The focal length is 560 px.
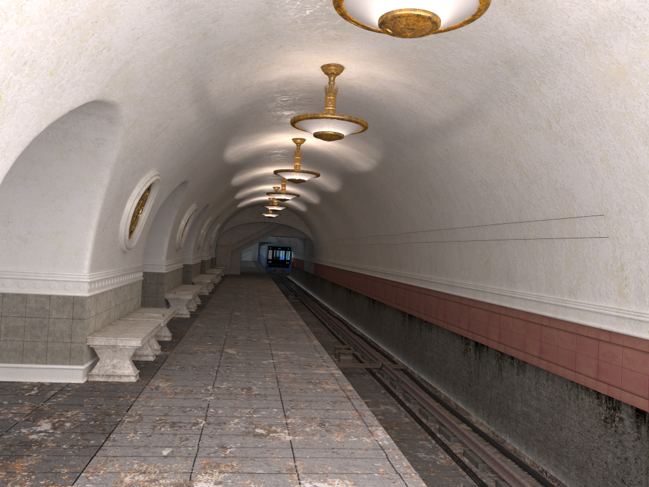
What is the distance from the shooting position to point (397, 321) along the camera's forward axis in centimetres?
1451

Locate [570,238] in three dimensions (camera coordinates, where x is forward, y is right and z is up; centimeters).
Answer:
(647, 283, 6)

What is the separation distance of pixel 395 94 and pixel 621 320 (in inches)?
161

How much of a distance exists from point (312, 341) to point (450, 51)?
5857mm

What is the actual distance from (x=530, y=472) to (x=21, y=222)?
265 inches

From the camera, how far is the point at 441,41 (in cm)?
584

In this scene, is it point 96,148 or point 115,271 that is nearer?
point 96,148

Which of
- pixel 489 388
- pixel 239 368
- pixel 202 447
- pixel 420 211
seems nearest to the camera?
pixel 202 447

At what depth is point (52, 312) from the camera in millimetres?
6304

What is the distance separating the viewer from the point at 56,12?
129 inches

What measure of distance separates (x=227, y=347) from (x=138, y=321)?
168cm

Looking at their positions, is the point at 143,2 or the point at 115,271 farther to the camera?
the point at 115,271

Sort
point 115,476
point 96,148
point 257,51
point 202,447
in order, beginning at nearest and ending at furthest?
point 115,476, point 202,447, point 96,148, point 257,51

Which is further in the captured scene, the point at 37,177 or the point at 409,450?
the point at 409,450

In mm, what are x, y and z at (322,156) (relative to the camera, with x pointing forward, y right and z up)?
(13706, -39, 2110)

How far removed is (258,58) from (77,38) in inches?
121

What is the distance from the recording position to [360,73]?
7.38 metres

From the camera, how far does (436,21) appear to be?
3508 millimetres

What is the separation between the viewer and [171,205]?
39.3 ft

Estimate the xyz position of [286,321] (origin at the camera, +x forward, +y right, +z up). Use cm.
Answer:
(1269, -87, -177)

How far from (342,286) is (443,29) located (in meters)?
19.3

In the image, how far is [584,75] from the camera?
497 cm

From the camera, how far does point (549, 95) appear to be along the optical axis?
18.3 ft
